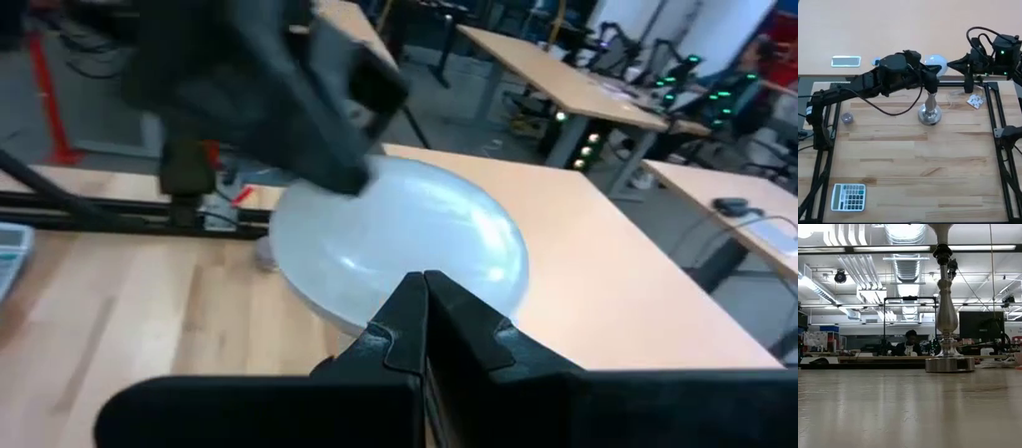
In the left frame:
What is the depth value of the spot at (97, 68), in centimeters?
I'd say 208.6 centimeters.
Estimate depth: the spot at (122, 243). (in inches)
Maybe 25.9 inches.
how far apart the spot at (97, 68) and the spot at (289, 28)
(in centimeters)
Straight line: 256.7 centimeters.
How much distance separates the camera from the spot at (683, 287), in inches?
Looks like 37.7 inches.
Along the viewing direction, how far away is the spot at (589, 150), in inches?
Looks like 119.9 inches.
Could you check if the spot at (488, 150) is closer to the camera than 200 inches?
Yes.
